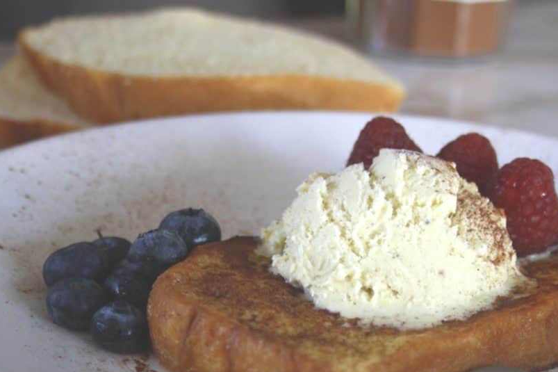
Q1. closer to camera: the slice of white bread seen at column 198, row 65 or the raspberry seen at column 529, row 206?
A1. It's the raspberry.

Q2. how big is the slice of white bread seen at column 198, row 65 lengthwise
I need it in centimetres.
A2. Maybe 13.4 centimetres.

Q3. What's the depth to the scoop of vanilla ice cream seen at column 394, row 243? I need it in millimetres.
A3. Roughly 265 millimetres from the viewpoint.

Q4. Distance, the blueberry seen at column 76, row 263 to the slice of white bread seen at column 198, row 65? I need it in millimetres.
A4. About 163 millimetres, straight-line.

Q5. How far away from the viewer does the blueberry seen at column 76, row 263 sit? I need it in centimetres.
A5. It's about 27.5 centimetres away.

